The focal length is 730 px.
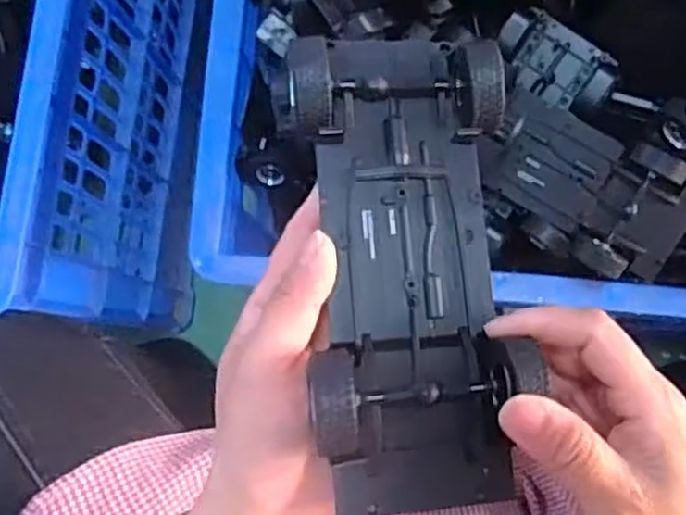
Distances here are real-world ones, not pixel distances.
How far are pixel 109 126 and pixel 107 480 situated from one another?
361mm

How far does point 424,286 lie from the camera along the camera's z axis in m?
0.29

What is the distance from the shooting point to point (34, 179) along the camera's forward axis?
23.08 inches

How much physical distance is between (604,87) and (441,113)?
0.655 ft

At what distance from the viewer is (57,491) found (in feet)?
1.61

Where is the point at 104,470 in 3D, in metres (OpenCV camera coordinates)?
(-0.159, 0.143, 0.504)

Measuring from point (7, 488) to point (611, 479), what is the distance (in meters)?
0.41

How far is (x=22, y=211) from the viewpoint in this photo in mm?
573

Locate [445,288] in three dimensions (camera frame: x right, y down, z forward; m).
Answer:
(0.042, 0.013, 0.294)

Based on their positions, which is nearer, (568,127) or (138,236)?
(568,127)

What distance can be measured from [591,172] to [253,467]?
1.032ft

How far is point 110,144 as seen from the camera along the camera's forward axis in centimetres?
72.0

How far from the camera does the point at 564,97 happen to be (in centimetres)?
48.5

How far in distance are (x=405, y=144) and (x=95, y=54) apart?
47.3 centimetres

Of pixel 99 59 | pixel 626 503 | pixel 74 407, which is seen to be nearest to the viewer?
pixel 626 503

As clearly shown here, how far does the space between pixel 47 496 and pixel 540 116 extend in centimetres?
40.8

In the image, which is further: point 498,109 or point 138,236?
point 138,236

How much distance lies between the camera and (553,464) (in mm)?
254

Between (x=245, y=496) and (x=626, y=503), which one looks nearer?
(x=626, y=503)

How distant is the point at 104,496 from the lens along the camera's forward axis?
1.637ft

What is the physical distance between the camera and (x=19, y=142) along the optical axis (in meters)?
0.57

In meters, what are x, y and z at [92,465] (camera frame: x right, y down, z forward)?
(-0.167, 0.140, 0.503)

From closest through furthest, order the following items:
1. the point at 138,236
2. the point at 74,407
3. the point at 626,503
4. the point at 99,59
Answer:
1. the point at 626,503
2. the point at 74,407
3. the point at 99,59
4. the point at 138,236
